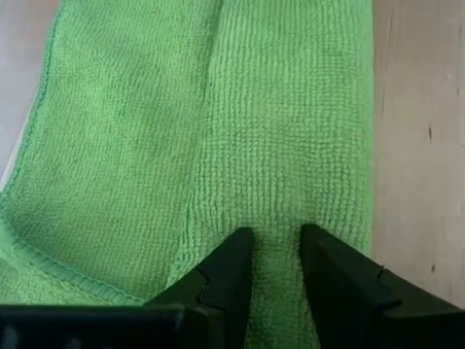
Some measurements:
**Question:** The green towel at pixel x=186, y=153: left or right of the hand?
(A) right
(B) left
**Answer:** (B) left

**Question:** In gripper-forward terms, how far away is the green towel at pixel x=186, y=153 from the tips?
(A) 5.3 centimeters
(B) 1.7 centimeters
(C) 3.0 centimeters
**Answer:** (C) 3.0 centimeters

